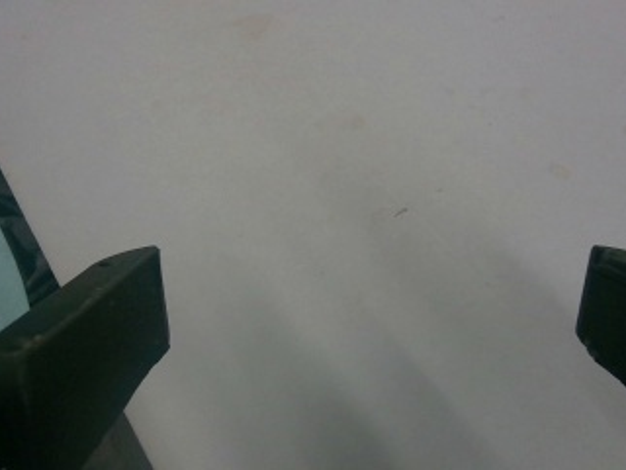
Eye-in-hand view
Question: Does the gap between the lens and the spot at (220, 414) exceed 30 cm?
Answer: No

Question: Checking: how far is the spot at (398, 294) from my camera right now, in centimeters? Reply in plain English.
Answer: Along the camera's viewing axis, the spot at (398, 294) is 15.0 cm out.

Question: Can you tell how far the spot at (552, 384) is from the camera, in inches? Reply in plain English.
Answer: Looking through the camera, the spot at (552, 384) is about 5.2 in away.

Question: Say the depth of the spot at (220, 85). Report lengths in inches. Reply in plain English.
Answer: The estimated depth of the spot at (220, 85) from the camera is 8.2 in.

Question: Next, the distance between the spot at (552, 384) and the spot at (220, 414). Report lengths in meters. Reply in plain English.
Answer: Measured point to point, the spot at (552, 384) and the spot at (220, 414) are 0.107 m apart.

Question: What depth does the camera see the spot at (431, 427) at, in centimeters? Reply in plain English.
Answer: The depth of the spot at (431, 427) is 12.9 cm.

